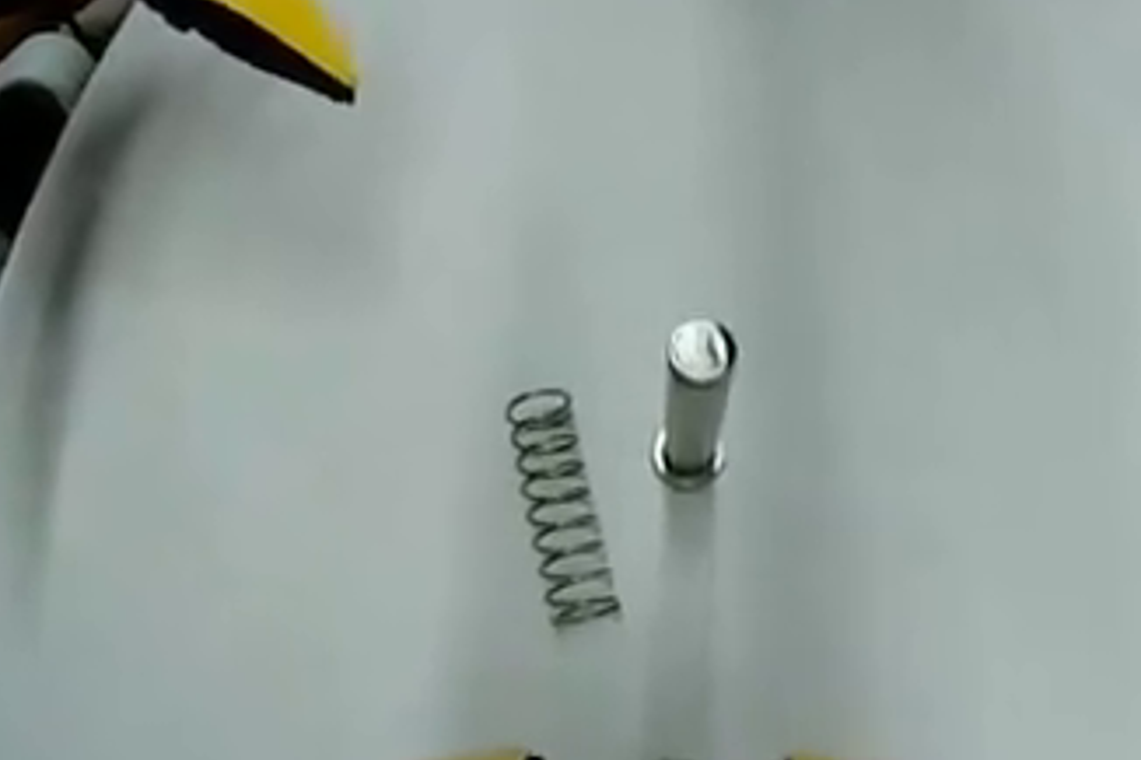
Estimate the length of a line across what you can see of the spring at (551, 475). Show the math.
Physical size ~ 5.7 cm
Opposite edges: (532, 394), (586, 622)
Size in the image = sqrt((586 - 532)**2 + (622 - 394)**2) = 234 px
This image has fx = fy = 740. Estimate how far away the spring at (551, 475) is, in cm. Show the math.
Depth = focal length * physical size / size in the image = 740 * 5.7 / 234 = 18.0 cm
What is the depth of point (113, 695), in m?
0.157
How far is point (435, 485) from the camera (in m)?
0.175
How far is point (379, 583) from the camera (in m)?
0.168
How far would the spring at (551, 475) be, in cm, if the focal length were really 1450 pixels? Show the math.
Depth = focal length * physical size / size in the image = 1450 * 5.7 / 234 = 35.3 cm
